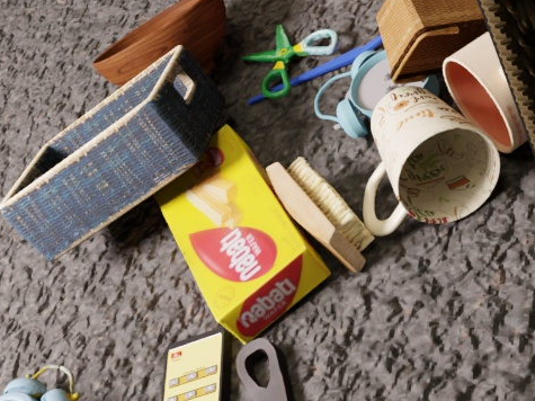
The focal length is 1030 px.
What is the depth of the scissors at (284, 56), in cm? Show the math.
Opposite edges: (258, 98), (332, 30)
Real span across the line of sight ≈ 9.7 cm
Span in pixels = √((332 − 258)² + (98 − 30)²) = 100 px
Distance from the camera = focal length × real span ÷ span in pixels = 1030 × 9.7 ÷ 100 = 99.9 cm
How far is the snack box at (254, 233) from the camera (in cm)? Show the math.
Opposite edges: (190, 169), (285, 313)
Real span across the line of sight ≈ 14.5 cm
Span in pixels = √((285 − 190)² + (313 − 169)²) = 173 px
Distance from the camera = focal length × real span ÷ span in pixels = 1030 × 14.5 ÷ 173 = 86.3 cm
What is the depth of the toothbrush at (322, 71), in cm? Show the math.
Opposite edges: (250, 104), (381, 39)
Real span across the line of sight ≈ 13.7 cm
Span in pixels = √((381 − 250)² + (104 − 39)²) = 146 px
Distance from the camera = focal length × real span ÷ span in pixels = 1030 × 13.7 ÷ 146 = 96.7 cm
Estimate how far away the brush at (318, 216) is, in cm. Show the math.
Opposite edges: (265, 168), (360, 271)
Real span across the line of sight ≈ 11.2 cm
Span in pixels = √((360 − 265)² + (271 − 168)²) = 140 px
Distance from the camera = focal length × real span ÷ span in pixels = 1030 × 11.2 ÷ 140 = 82.4 cm
